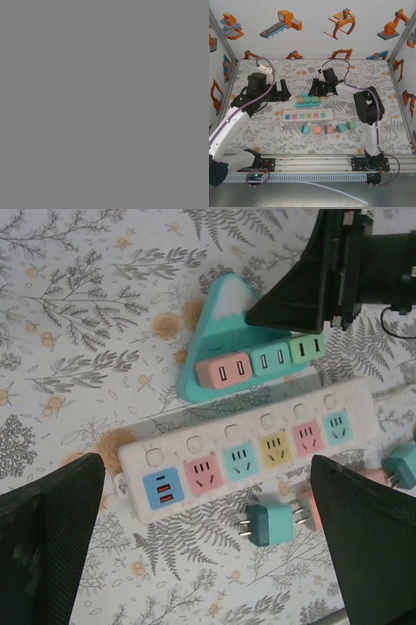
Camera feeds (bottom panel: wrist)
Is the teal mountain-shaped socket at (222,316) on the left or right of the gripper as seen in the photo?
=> It's right for the teal mountain-shaped socket at (222,316).
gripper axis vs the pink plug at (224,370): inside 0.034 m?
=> no
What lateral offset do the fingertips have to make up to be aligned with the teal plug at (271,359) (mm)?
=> It's 60 mm to the right.
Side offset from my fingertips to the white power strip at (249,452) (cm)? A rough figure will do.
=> 5 cm to the right.
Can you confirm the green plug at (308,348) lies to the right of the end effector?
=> yes
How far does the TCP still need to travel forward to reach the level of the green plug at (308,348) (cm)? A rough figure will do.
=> 18 cm or so.
